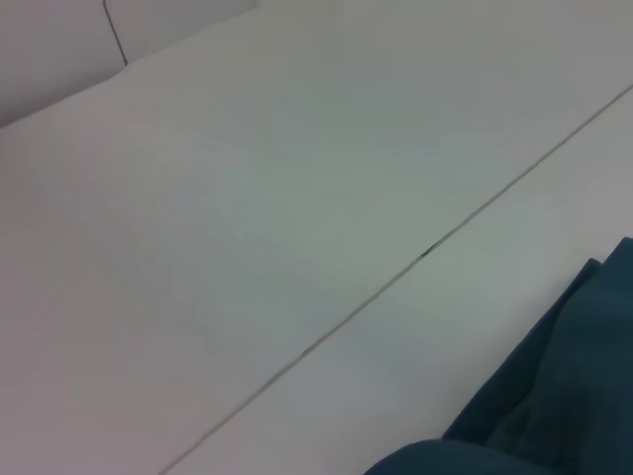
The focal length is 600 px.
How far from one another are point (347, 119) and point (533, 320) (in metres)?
0.302

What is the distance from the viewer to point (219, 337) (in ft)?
1.225

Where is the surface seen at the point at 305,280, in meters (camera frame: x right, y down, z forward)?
(-0.003, 0.026, 0.400)

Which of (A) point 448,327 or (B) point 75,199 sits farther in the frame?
(B) point 75,199

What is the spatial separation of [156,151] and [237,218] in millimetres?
171

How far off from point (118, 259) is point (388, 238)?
0.679 ft

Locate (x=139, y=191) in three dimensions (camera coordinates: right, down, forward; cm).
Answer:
(-15.2, -4.5, 54.2)

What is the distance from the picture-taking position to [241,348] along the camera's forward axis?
0.362 meters

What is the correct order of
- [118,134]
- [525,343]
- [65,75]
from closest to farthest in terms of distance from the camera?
[525,343]
[118,134]
[65,75]

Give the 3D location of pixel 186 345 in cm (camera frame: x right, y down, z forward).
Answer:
(-7.6, 6.5, 37.4)

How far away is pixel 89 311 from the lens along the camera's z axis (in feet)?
1.380

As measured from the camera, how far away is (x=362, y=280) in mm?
389

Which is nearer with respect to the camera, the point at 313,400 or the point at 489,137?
the point at 313,400

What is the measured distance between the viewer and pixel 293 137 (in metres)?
0.568

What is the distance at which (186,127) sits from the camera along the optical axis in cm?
63.4

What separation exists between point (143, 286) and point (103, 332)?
4.5 centimetres

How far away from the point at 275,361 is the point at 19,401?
0.158 m

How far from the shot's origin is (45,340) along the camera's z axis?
1.327ft

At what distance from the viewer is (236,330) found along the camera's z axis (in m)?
0.376

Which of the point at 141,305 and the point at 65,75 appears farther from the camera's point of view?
the point at 65,75

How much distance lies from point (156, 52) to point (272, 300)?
22.52 inches

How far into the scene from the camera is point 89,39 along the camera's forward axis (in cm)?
77.8

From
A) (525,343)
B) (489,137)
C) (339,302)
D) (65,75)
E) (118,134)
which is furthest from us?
(65,75)
